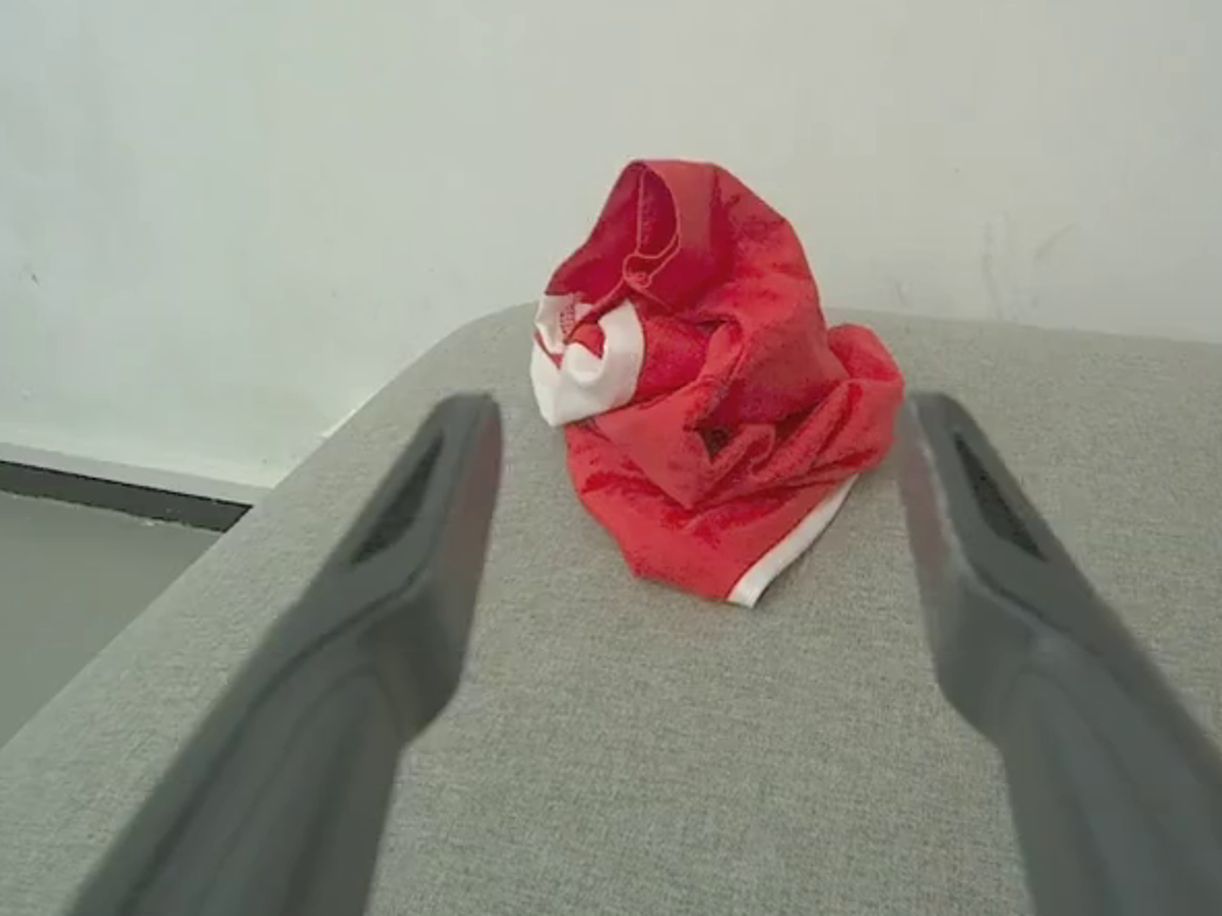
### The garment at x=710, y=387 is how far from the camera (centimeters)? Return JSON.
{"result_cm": 32.4}

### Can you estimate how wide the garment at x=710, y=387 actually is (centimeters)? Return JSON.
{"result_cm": 13.9}

